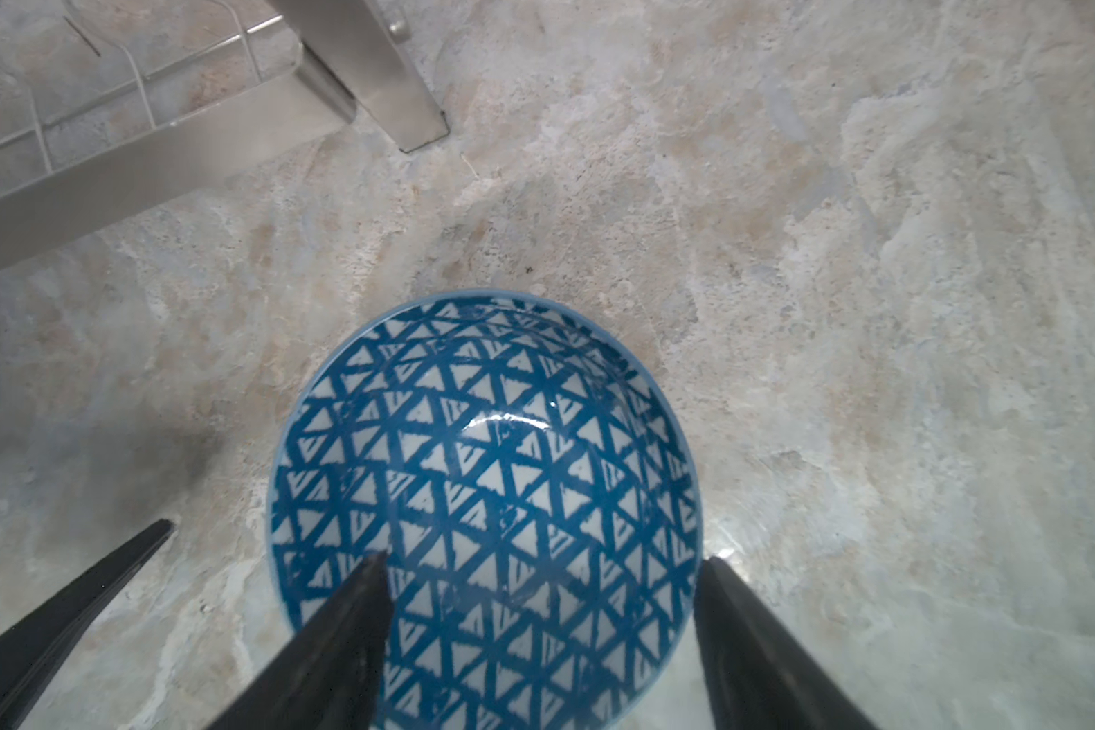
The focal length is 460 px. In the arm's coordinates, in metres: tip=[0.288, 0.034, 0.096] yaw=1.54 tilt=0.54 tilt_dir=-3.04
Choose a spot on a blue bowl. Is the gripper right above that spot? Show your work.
Blue bowl: pixel (483, 448)
Where the gripper would land: (553, 478)
Error right in the image ≈ -0.025 m
Error up in the image ≈ 0.010 m
Image right, in the arm's axes = (cos(yaw), sin(yaw)) = (cos(1.54), sin(1.54)) = (0.031, 1.000)
Image up, in the arm's axes = (-sin(yaw), cos(yaw)) = (-1.000, 0.031)
Move = error right × image right + error up × image up = -0.025 × (0.031, 1.000) + 0.010 × (-1.000, 0.031) = (-0.011, -0.025) m
Goal = tip + move = (0.288, 0.034) + (-0.011, -0.025) = (0.277, 0.009) m
Distance to move = √((-0.011)² + (-0.025)²) = 0.027 m
Lined up (within 0.02 m)? 0.027 ≥ 0.02, so no
